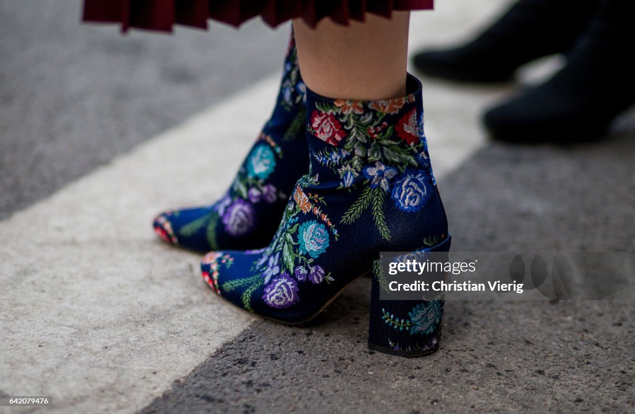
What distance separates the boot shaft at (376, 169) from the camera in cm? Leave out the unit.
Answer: 79.3
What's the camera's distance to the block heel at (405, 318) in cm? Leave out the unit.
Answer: 79.7
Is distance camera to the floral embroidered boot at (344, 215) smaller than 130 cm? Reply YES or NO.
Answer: YES.
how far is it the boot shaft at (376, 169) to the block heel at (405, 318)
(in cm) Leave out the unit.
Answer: 12.3
